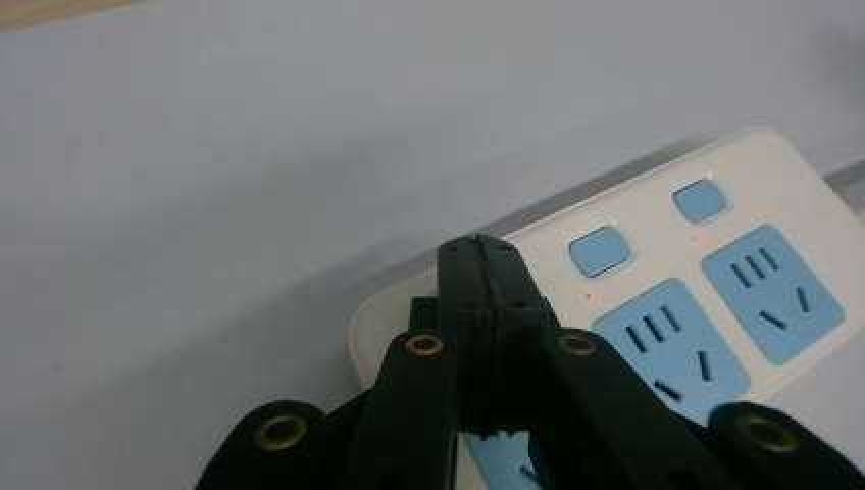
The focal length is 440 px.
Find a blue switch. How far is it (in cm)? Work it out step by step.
Location: (598, 250)
Opposite edges: (590, 232), (608, 269)
Span in the image = √((608 - 590)² + (269 - 232)²) = 41 px
Physical span ≈ 1.1 cm
Distance = focal length × physical span / span in the image = 440 × 1.1 / 41 = 11.8 cm
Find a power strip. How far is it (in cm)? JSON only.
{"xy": [700, 262], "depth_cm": 12.8}
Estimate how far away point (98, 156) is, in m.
0.148
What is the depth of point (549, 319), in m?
0.085
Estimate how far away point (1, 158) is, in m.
0.143
